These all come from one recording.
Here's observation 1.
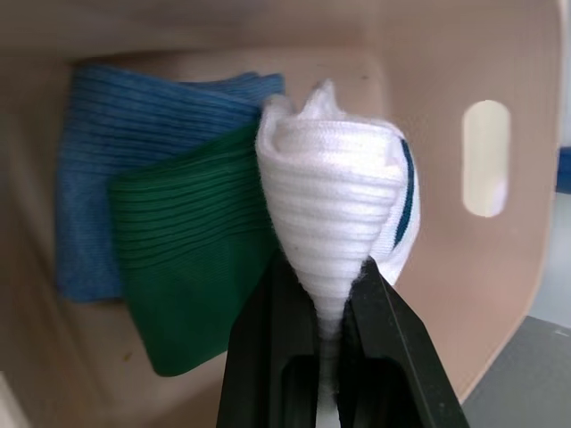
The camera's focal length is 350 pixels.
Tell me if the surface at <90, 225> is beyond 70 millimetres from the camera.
Yes.
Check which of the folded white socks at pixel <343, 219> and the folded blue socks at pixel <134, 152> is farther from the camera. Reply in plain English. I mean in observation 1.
The folded blue socks, by depth.
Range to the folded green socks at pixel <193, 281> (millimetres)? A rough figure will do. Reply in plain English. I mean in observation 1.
Approximately 115 millimetres.
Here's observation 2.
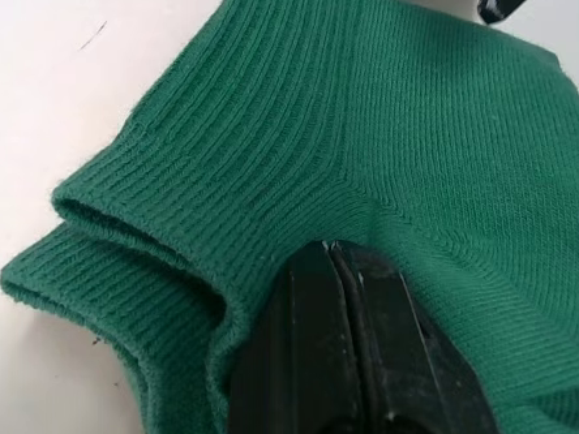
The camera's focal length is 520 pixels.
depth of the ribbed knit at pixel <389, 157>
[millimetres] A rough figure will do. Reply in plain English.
108 millimetres.
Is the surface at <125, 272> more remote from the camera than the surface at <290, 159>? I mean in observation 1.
Yes.
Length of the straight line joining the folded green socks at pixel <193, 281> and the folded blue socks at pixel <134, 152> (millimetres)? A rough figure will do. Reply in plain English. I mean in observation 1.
About 47 millimetres.
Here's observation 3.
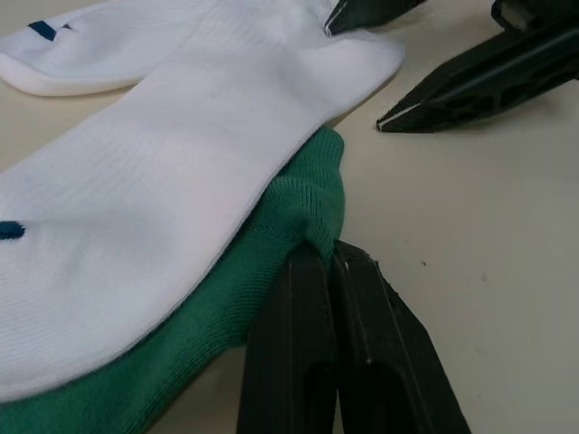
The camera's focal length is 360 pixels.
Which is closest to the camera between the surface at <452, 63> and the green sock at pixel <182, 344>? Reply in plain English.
The green sock at pixel <182, 344> is nearer.
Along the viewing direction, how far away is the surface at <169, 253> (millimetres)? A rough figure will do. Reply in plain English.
I'd estimate 93 millimetres.
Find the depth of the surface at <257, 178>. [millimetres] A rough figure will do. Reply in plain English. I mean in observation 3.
105 millimetres, roughly.
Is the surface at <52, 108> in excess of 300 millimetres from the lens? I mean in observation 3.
No.
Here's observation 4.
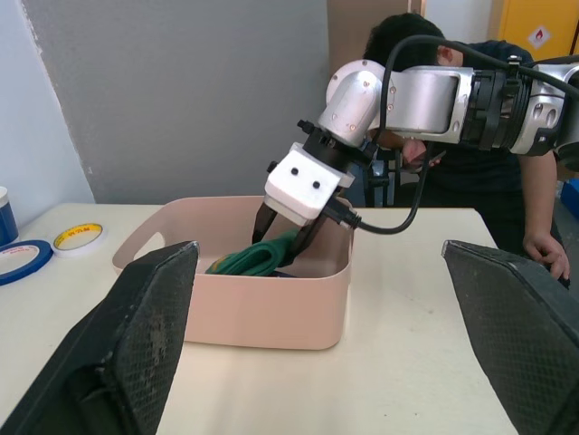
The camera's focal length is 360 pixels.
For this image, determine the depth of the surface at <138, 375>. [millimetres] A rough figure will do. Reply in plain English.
I'd estimate 62 millimetres.
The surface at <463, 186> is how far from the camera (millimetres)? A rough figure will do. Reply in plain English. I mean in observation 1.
I'd say 226 millimetres.
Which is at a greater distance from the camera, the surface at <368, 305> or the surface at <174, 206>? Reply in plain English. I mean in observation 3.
The more distant is the surface at <174, 206>.
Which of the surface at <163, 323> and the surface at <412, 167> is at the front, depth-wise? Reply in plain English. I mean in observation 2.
That would be the surface at <163, 323>.
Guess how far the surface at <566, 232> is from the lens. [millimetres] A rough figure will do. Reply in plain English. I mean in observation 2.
Approximately 101 millimetres.
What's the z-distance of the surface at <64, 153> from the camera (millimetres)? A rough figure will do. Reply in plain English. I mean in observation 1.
That's 110 millimetres.
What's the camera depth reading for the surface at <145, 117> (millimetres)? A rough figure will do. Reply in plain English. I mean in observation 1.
Depth: 112 millimetres.
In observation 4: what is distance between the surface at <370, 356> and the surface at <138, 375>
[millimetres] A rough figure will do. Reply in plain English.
My estimate is 311 millimetres.
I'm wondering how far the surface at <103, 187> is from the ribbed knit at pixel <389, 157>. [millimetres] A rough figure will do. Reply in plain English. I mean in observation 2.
Estimated: 58 millimetres.
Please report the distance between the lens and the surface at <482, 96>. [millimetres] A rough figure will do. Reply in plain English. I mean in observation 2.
The surface at <482, 96> sits about 116 millimetres away.
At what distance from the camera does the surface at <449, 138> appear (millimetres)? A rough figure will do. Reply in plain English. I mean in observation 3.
Looks like 139 millimetres.
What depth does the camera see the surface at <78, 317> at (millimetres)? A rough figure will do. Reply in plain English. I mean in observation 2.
77 millimetres, roughly.
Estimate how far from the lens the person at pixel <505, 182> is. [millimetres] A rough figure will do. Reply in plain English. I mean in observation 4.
Approximately 959 millimetres.
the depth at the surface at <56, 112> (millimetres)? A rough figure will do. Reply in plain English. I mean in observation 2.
Its depth is about 118 millimetres.
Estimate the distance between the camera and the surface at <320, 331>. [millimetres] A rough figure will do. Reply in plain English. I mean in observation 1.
It's roughly 66 millimetres from the lens.
